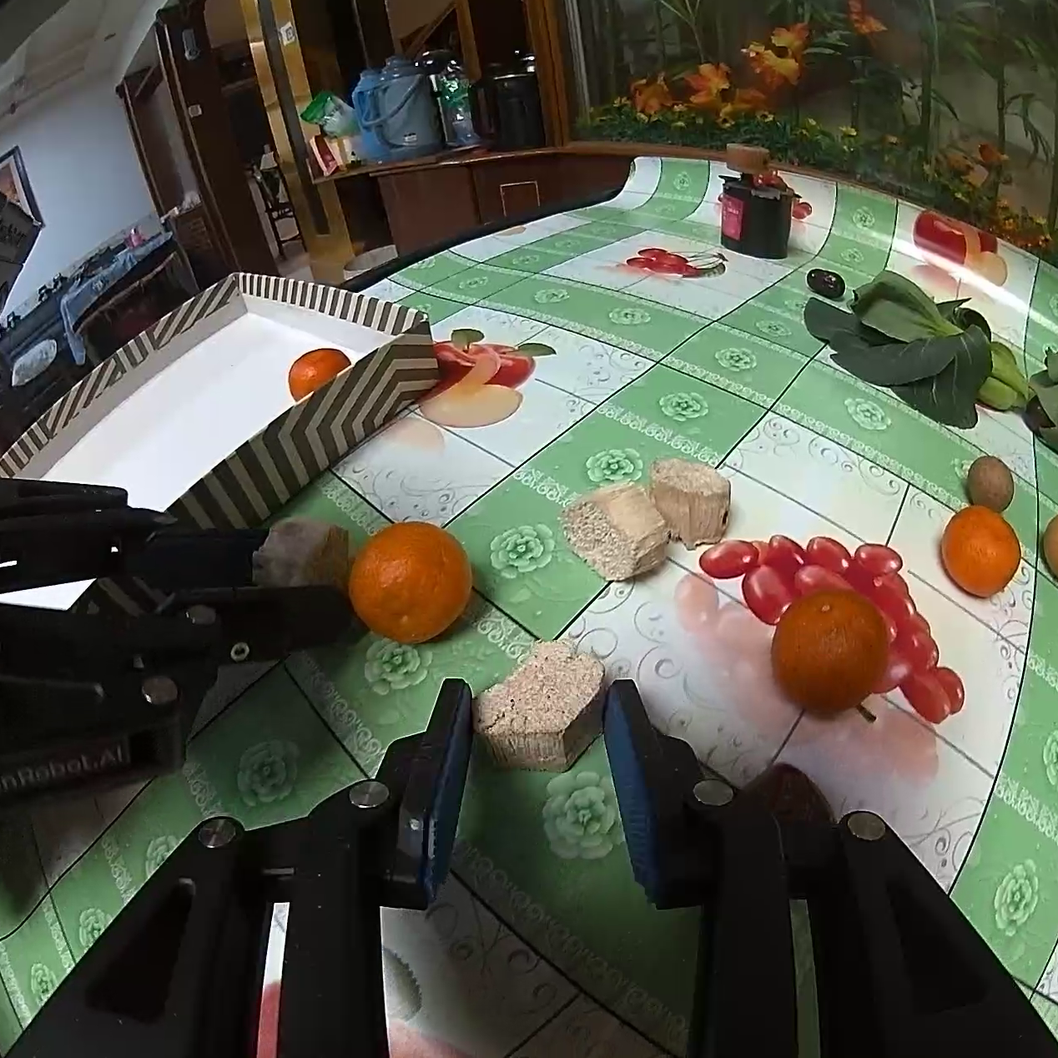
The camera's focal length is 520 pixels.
Question: Which is it for the pale cut chunk to reach the dark jar: farther from the camera, or closer to it?
Answer: Farther.

Question: Is the width of the pale cut chunk smaller than 2 cm? Answer yes or no.
Answer: No.

Question: Right or left: which way would the dark jar need to move to be horizontally centred in the frame?
Answer: Left.

Question: I need the pale cut chunk at the dark jar. Do I move it left or right in the picture?
Answer: Right.

